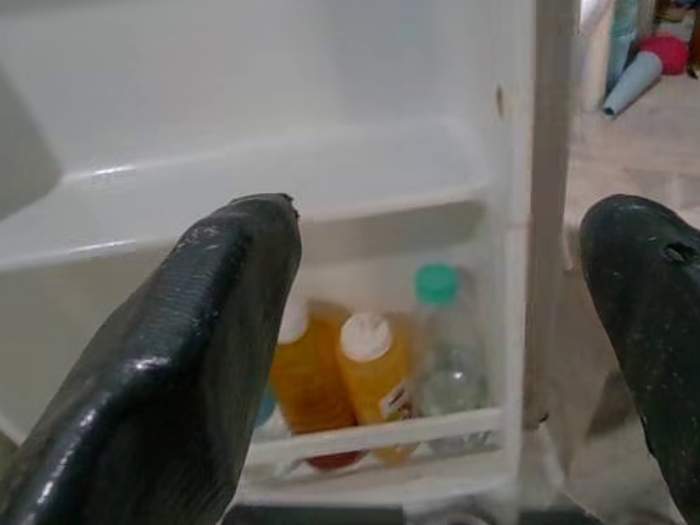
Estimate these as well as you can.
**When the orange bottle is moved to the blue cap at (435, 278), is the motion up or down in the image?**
up

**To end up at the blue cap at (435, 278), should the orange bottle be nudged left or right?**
right

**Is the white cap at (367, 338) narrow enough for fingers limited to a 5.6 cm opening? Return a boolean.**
true

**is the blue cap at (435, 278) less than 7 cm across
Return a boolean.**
true

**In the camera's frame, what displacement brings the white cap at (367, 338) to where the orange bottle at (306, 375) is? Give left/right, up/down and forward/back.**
left 5.1 cm, down 3.2 cm and forward 0.5 cm

